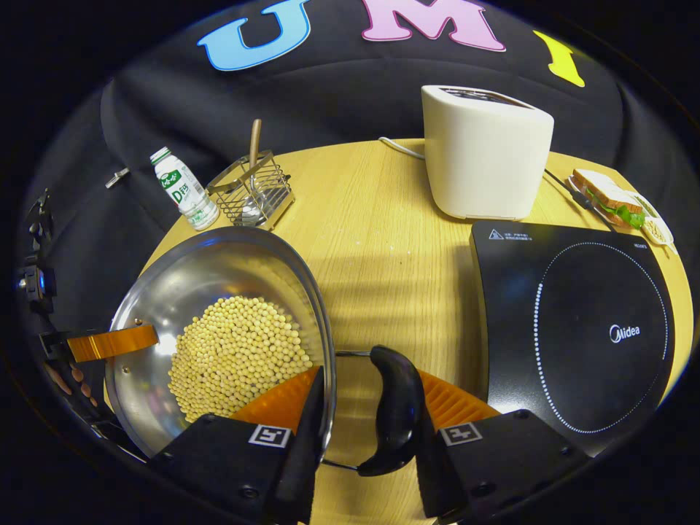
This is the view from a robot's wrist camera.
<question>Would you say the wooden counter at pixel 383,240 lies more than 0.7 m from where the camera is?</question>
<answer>no</answer>
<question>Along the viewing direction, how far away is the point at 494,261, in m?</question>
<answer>The depth is 0.17 m.</answer>
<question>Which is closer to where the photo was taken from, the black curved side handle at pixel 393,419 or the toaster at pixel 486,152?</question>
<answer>It looks like the black curved side handle is nearer.</answer>
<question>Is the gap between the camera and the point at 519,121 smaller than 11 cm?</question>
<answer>no</answer>
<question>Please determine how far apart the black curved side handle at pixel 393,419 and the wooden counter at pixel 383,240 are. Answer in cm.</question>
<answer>The distance is about 24 cm.</answer>
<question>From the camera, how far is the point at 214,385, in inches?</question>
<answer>7 in.</answer>
